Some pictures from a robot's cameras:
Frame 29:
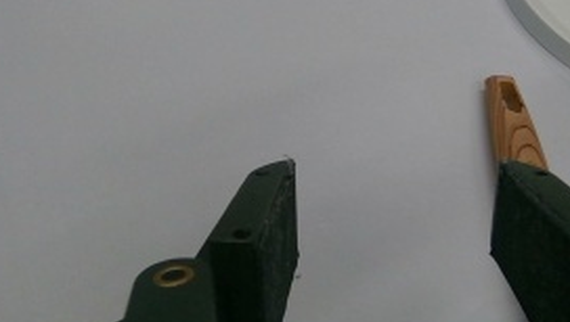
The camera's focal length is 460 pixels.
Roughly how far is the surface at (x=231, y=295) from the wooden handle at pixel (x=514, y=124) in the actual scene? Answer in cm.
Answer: about 17.5 cm
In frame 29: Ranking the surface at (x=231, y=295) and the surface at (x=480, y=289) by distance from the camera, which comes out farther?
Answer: the surface at (x=480, y=289)
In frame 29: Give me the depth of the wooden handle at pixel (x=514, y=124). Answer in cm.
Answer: about 20.1 cm
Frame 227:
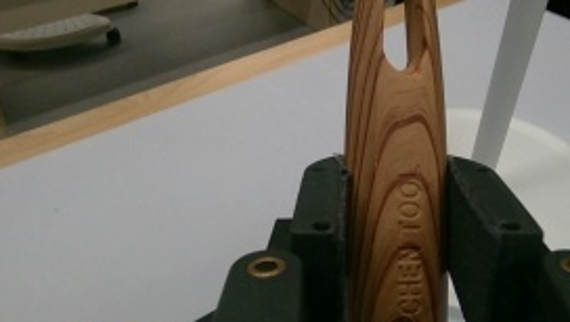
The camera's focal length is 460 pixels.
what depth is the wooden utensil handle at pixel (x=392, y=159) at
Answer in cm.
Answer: about 9.3 cm
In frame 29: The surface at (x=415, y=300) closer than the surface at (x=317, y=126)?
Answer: yes
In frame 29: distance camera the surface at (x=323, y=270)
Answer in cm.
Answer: about 18.0 cm
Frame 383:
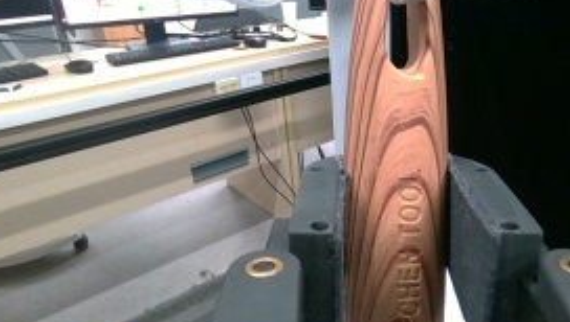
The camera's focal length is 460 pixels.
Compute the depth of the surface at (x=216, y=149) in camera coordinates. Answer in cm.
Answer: about 171.1 cm
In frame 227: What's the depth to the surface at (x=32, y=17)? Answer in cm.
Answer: about 139.4 cm
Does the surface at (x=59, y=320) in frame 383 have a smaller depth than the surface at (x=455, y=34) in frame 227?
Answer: no
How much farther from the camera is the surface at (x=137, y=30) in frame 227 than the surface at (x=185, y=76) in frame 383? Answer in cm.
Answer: 62.6 cm
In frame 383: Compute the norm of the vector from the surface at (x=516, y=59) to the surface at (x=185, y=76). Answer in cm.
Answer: about 98.8 cm
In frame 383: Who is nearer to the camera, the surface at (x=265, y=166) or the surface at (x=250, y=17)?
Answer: the surface at (x=265, y=166)
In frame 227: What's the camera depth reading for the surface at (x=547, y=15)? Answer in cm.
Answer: about 54.5 cm
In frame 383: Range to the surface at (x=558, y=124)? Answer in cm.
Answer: about 98.8 cm
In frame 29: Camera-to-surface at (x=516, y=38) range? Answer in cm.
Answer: about 25.0 cm
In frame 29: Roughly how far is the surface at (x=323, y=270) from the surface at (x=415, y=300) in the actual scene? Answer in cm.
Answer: about 3.8 cm
